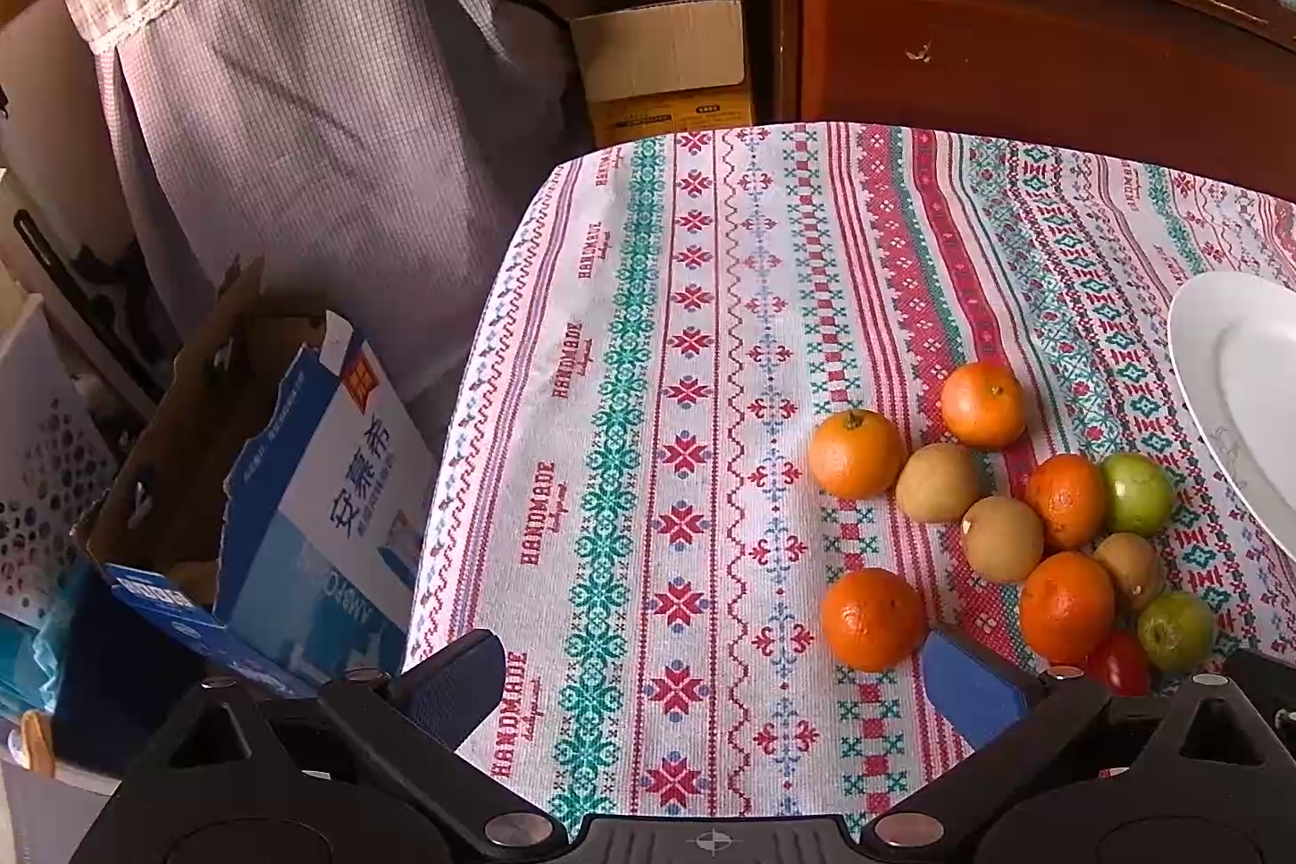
**In image coordinates, is the red tomato @ [1118, 662] located right or left of the orange @ [875, 617]?**
Right.

**The red tomato @ [1118, 662] doesn't move. Which way, right or left, does the cloth @ [697, 295] need to travel in the image to reach it?**
Right.

**The cloth @ [697, 295] is the goal; which way does the orange @ [875, 617] move relative to the camera: farther or closer?**
Farther.

**I need to know whether the orange @ [875, 617] is too wide for fingers that open to 0.018 meters. Is it? True or false?**
True.

**Which is it for the red tomato @ [1118, 662] to reach the cloth @ [697, 295]: farther from the camera, or closer to it?**
Farther.

**To head to the red tomato @ [1118, 662], should the cloth @ [697, 295] move down or up in the image?**
Down.

